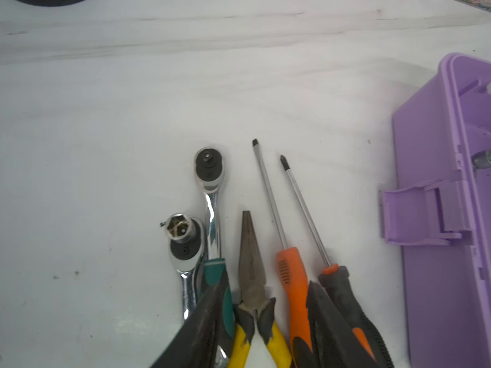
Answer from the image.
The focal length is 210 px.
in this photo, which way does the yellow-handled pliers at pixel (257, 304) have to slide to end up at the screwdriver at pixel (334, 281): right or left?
right
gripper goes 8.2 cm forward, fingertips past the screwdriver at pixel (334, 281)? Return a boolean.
true
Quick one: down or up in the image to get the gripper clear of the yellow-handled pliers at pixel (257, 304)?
up
